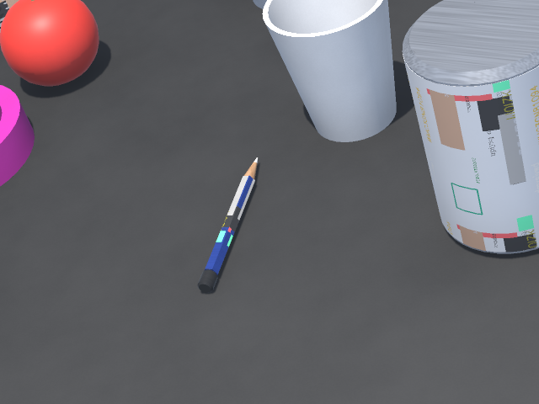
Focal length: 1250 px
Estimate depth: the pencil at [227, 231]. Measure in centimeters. ~66.1 cm
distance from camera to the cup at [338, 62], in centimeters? ~66.1 cm
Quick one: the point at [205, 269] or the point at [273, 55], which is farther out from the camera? The point at [273, 55]
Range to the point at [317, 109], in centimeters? ~69.4 cm
